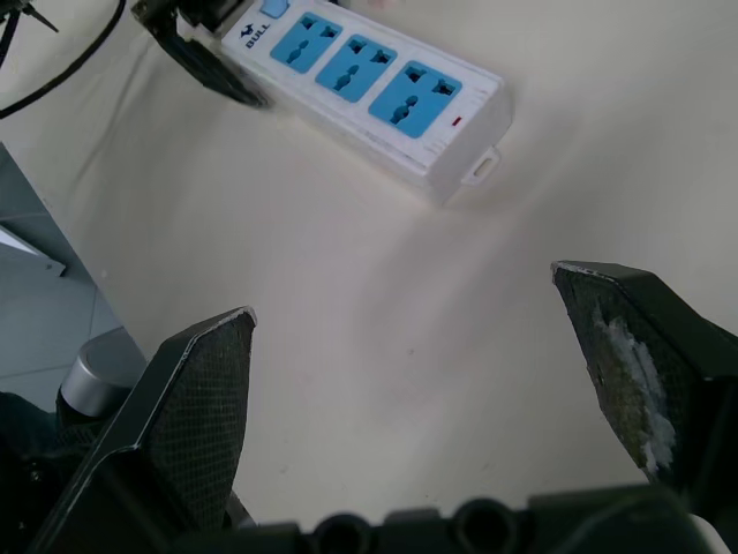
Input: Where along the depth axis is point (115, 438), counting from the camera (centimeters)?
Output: 5.9 centimeters
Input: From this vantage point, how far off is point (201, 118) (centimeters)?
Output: 30.3 centimeters
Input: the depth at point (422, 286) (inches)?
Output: 7.9 inches
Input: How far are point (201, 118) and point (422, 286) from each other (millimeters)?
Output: 202 millimeters
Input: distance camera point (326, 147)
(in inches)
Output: 10.0 inches
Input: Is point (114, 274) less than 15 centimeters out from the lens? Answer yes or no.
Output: no
